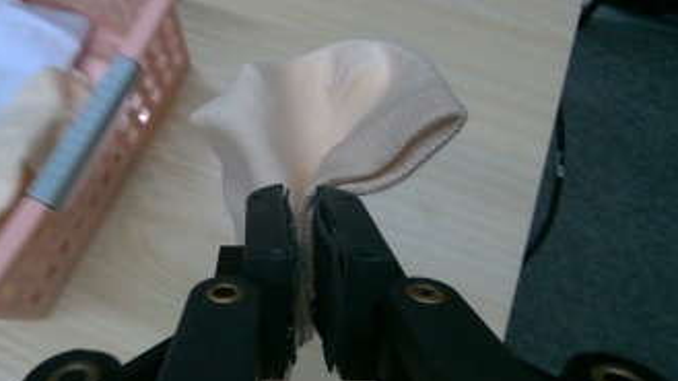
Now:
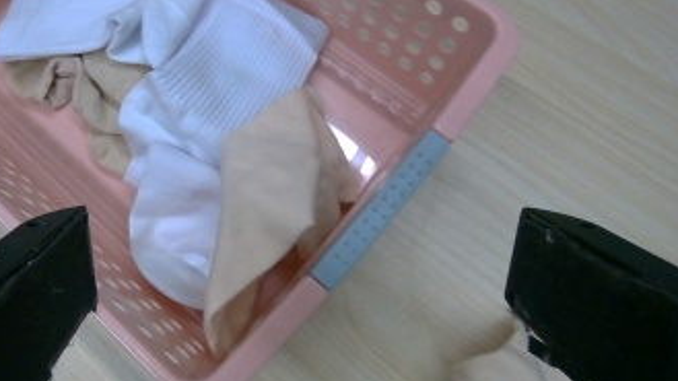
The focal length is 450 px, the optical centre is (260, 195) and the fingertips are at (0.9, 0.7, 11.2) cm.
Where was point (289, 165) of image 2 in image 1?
[25, 123]
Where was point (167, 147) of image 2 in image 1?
out of view
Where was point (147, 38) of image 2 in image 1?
out of view
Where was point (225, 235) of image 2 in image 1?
out of view
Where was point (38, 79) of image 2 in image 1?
out of view
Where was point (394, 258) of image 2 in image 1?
[180, 191]
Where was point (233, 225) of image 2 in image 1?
out of view
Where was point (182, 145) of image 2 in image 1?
out of view
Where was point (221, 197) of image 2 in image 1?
out of view
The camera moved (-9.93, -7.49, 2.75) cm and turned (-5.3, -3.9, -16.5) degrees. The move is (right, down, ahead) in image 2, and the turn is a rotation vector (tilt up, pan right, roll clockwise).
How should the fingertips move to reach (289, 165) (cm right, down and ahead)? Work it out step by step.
Match in image 1: (25, 123)
Lens distortion: small
With the camera's turn undone = (25, 123) rotated by (5.3, 3.9, 16.5) degrees = (92, 23)
Shift in x = 92 - 289 = -197 px
Pixels from centre = 92 - 260 = -168 px
Depth = (focal length × move right - pixels from centre × move ahead) / shift = (450 × (-9.93) - (-168) × 2.75) / (-197) = (-4468.5 - (-462)) / (-197) = -4006.5 / (-197) = 20.3 cm
Right of the camera = (x - centre x) × depth / focal length = (289 - 260) × 20.3 / 450 = 1.3 cm
Down from the camera = (y - centre y) × depth / focal length = (165 - 195) × 20.3 / 450 = -1.4 cm
Offset = (right, down, depth) - fingertips = (1.3, -1.4, 20.3) - (0.9, 0.7, 11.2) = (0.4, -2.1, 9.1) cm
Would the fingertips close on that exact spot? no
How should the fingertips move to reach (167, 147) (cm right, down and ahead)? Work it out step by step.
Match in image 1: out of view, so can't triangulate
Depth ≈ 23.7 cm
Right of the camera = (x - centre x) × depth / focal length = (167 - 260) × 23.7 / 450 = -4.9 cm
Down from the camera = (y - centre y) × depth / focal length = (147 - 195) × 23.7 / 450 = -2.5 cm
Offset = (right, down, depth) - fingertips = (-4.9, -2.5, 23.7) - (0.9, 0.7, 11.2) = (-5.8, -3.2, 12.5) cm
Would the fingertips close on that exact spot? no
